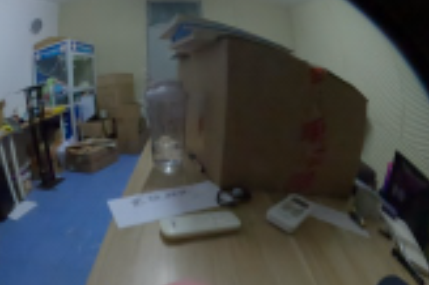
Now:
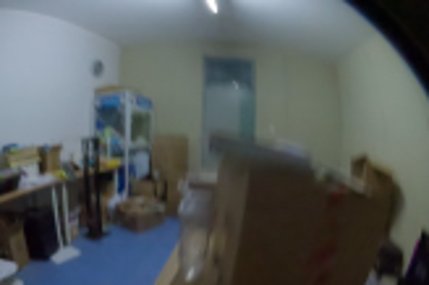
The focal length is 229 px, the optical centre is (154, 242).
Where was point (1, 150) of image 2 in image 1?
out of view
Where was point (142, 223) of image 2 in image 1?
[95, 163]
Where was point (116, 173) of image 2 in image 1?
[62, 120]
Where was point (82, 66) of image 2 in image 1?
[21, 27]
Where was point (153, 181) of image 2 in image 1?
[100, 121]
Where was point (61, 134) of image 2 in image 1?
[3, 92]
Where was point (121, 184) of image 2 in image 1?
[69, 129]
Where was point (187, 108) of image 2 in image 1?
[130, 48]
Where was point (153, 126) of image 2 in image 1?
[95, 69]
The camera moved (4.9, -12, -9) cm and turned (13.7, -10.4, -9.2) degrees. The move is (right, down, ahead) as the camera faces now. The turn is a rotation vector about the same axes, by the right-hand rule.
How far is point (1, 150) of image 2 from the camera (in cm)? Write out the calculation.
In image 1: out of view, so can't triangulate
Depth by eye ≈ 180.3 cm
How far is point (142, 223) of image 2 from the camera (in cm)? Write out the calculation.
In image 1: (95, 163)
Lens distortion: too large to triangulate
Depth by eye ≈ 270.0 cm
